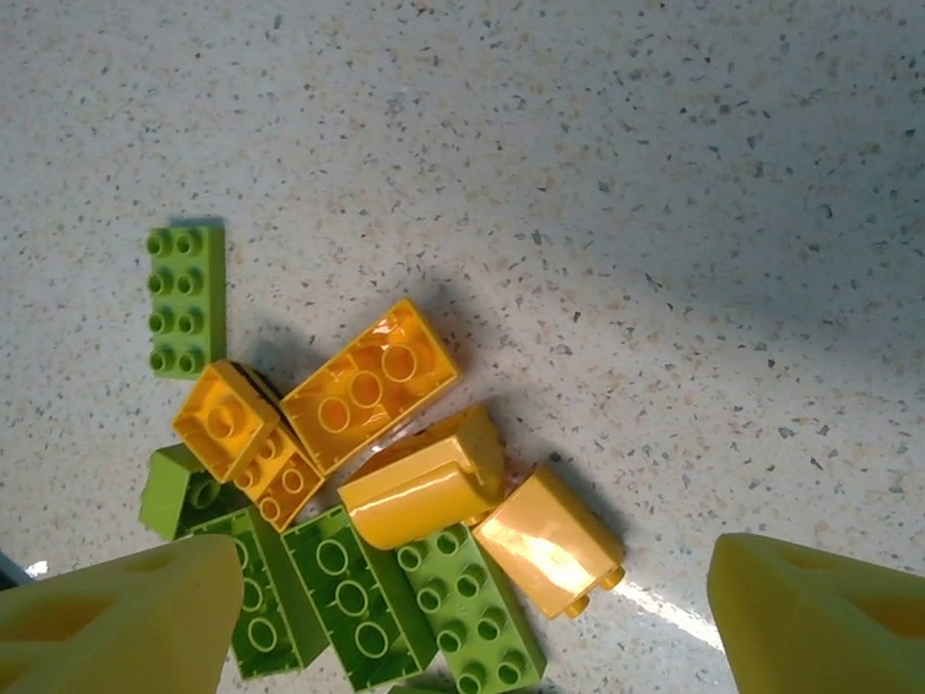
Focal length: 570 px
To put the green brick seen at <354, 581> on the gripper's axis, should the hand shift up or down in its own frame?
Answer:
down
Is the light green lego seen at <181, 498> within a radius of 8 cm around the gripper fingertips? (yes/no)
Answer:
No
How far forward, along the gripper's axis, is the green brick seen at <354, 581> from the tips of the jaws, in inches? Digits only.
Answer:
3
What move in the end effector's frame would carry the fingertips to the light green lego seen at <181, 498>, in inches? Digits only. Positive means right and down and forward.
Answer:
[-4, 3, 4]
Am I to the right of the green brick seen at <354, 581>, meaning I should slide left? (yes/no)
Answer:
Yes
